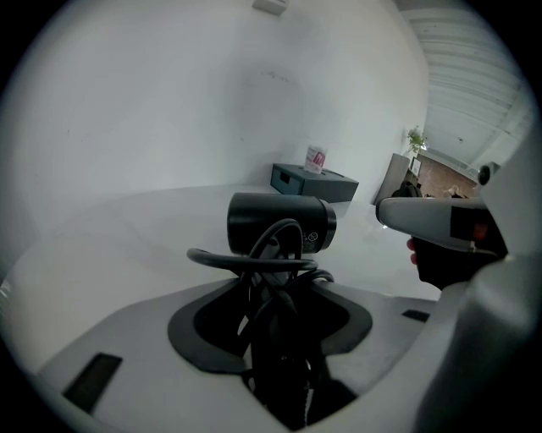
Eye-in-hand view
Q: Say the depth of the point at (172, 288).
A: 10.6 cm
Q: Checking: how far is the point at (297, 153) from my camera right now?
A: 38.5 cm
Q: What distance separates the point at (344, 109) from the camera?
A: 35.4 cm
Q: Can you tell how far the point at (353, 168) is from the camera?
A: 54.5 cm
